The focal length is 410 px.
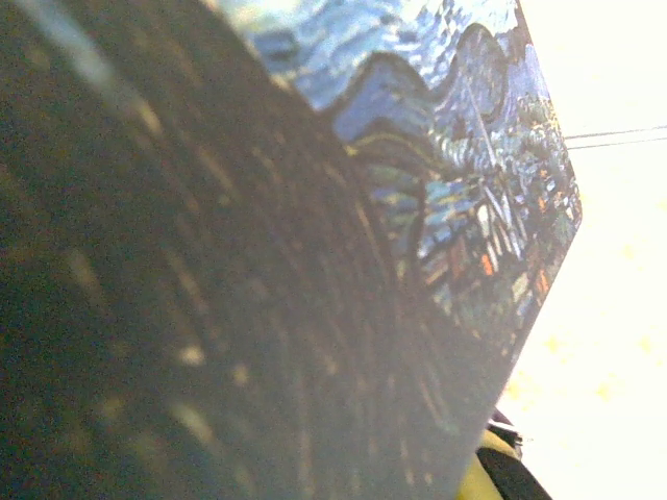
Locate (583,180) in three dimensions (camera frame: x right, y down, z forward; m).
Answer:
(0.427, -0.118, 0.681)

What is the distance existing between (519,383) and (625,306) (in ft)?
0.649

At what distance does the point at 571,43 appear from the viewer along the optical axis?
1.698 ft

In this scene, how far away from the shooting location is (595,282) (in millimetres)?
636

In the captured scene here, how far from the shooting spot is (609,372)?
1.966 ft

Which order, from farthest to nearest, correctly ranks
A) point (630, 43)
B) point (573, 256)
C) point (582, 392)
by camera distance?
point (573, 256) → point (582, 392) → point (630, 43)

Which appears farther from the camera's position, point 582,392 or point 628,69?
point 582,392

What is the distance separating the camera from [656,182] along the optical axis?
648mm

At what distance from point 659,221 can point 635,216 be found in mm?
32

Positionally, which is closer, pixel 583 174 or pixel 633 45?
pixel 633 45

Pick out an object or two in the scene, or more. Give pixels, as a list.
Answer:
- tin [460,188]

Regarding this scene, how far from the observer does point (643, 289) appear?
24.22 inches

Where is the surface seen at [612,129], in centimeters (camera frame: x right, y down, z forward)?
(46.4, -19.9, 66.4)

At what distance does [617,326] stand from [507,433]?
0.564 metres

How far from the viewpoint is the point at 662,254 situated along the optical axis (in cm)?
62.0

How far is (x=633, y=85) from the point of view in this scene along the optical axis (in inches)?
23.07

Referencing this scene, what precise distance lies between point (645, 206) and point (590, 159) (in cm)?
11.2

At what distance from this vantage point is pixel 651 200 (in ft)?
2.111
